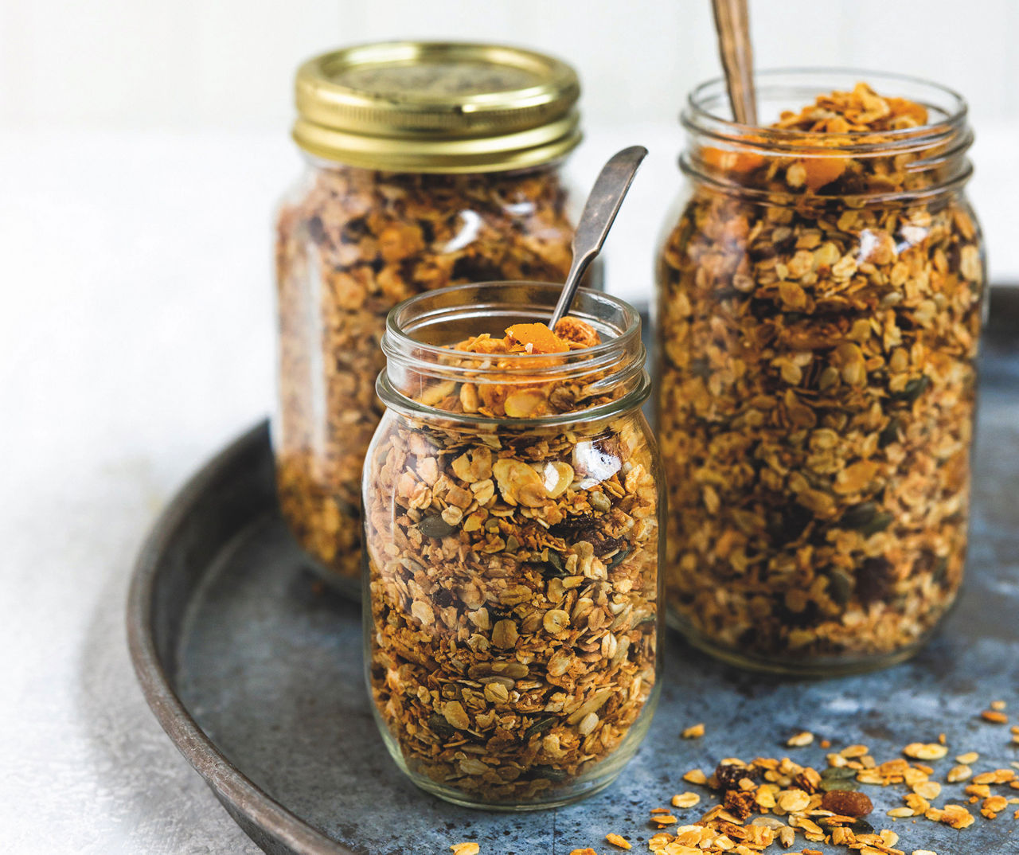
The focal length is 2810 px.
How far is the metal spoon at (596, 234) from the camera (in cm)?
76.0
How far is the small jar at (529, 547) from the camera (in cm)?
73.9
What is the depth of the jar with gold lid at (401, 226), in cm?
82.3
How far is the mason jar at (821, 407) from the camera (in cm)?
79.5
